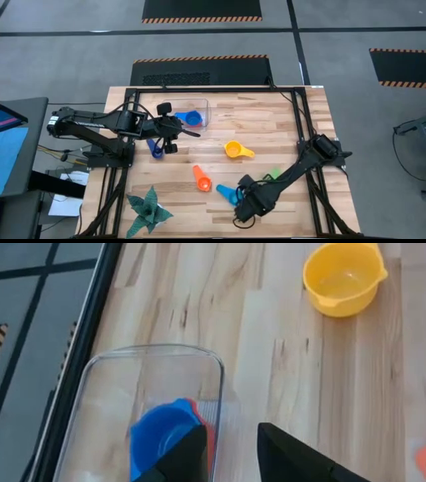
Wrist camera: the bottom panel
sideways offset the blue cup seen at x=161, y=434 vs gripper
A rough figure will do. 2 in to the left
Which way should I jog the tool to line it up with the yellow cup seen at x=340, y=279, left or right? Right
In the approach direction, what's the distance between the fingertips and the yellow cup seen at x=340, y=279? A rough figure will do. 12 in
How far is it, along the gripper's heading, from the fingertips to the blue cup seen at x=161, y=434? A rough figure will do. 9 in
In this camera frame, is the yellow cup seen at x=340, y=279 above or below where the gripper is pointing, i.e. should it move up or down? Up
